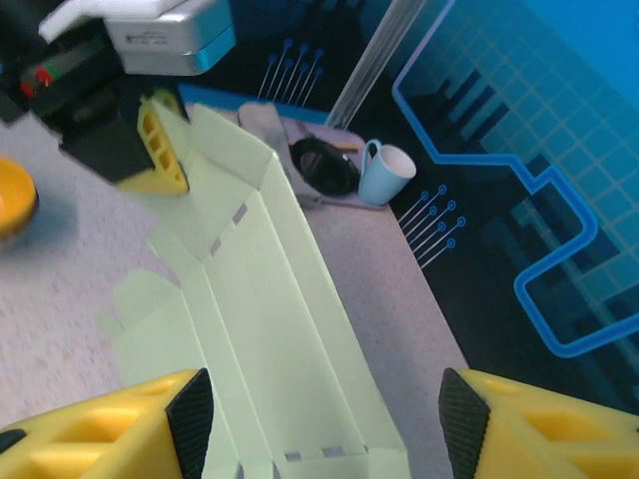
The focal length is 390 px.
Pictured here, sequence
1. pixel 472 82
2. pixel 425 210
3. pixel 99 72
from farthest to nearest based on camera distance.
1. pixel 425 210
2. pixel 472 82
3. pixel 99 72

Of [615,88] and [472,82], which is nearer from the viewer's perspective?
[615,88]

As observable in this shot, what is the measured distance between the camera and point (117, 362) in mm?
427

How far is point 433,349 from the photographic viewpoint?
2.119ft

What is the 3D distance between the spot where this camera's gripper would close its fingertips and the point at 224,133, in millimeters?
148

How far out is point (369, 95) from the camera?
0.891 metres

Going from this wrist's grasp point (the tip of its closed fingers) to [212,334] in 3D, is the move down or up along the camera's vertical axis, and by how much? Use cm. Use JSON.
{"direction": "down", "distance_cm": 3.2}

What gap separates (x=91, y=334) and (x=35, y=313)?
0.199 feet

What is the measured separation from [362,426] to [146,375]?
0.272 m

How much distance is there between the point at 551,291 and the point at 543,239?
7.6cm

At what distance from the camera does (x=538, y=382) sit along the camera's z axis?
564 millimetres

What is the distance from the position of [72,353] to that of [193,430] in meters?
0.416

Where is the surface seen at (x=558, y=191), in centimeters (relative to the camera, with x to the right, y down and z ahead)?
(33.4, -7.4, 54.4)

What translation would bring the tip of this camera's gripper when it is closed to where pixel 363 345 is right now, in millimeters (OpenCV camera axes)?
(63, 119, 496)

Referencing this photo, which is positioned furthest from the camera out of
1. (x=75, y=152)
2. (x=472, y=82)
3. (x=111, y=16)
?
(x=472, y=82)

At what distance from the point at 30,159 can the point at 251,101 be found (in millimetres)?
449

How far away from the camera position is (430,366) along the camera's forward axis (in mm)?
624

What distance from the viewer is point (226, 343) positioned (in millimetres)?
270

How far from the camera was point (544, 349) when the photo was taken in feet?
1.832

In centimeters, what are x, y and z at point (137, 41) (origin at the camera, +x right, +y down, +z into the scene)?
(-7.9, -8.7, 16.7)

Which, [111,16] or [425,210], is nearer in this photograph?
[111,16]

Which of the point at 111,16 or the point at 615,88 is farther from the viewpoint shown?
the point at 615,88

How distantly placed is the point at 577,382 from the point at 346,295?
339 millimetres

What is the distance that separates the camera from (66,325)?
0.425 metres

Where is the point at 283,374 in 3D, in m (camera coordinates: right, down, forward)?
(-0.022, 0.075, 0.224)

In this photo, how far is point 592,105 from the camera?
510 millimetres

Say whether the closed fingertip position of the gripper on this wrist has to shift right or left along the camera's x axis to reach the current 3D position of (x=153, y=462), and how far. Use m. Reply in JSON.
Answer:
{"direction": "left", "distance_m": 0.029}
